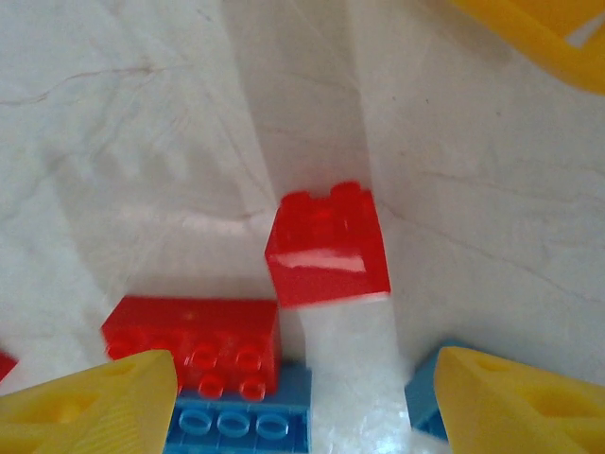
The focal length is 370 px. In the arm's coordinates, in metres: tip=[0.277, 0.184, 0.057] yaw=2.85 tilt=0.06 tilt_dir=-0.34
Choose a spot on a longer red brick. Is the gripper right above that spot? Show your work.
Longer red brick: at (194, 341)
Spot straight below the gripper: (310, 265)
Offset right in the picture ~ -0.041 m
Offset up in the picture ~ -0.022 m
Picture right, in the arm's axes = (cos(yaw), sin(yaw)) = (cos(2.85), sin(2.85)) = (-0.958, 0.287)
Picture up, in the arm's axes = (-sin(yaw), cos(yaw)) = (-0.287, -0.958)
Move = offset right * picture right + offset up * picture up = -0.041 * (-0.958, 0.287) + (-0.022) * (-0.287, -0.958) = (0.046, 0.009) m
Target = tip + move = (0.277, 0.184) + (0.046, 0.009) = (0.323, 0.193) m
Length of the move = sqrt(0.046**2 + 0.009**2) = 0.047 m
Lined up (within 0.02 m)? 0.047 >= 0.02, so no
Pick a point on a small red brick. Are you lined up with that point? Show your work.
Small red brick: at (327, 248)
Spot straight below the gripper: (310, 265)
Offset right in the picture ~ 0.006 m
Offset up in the picture ~ 0.026 m
Picture right, in the arm's axes = (cos(yaw), sin(yaw)) = (cos(2.85), sin(2.85)) = (-0.958, 0.287)
Picture up, in the arm's axes = (-sin(yaw), cos(yaw)) = (-0.287, -0.958)
Move = offset right * picture right + offset up * picture up = 0.006 * (-0.958, 0.287) + 0.026 * (-0.287, -0.958) = (-0.013, -0.023) m
Target = tip + move = (0.277, 0.184) + (-0.013, -0.023) = (0.264, 0.161) m
Length of the move = sqrt((-0.013)**2 + (-0.023)**2) = 0.026 m
Lined up (within 0.02 m)? 0.026 >= 0.02, so no
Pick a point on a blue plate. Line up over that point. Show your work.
Blue plate: at (242, 419)
Spot straight below the gripper: (310, 265)
Offset right in the picture ~ -0.026 m
Offset up in the picture ~ -0.059 m
Picture right, in the arm's axes = (cos(yaw), sin(yaw)) = (cos(2.85), sin(2.85)) = (-0.958, 0.287)
Picture up, in the arm's axes = (-sin(yaw), cos(yaw)) = (-0.287, -0.958)
Move = offset right * picture right + offset up * picture up = -0.026 * (-0.958, 0.287) + (-0.059) * (-0.287, -0.958) = (0.042, 0.049) m
Target = tip + move = (0.277, 0.184) + (0.042, 0.049) = (0.319, 0.233) m
Length of the move = sqrt(0.042**2 + 0.049**2) = 0.065 m
Lined up to begin with (within 0.02 m)? 0.065 >= 0.02, so no
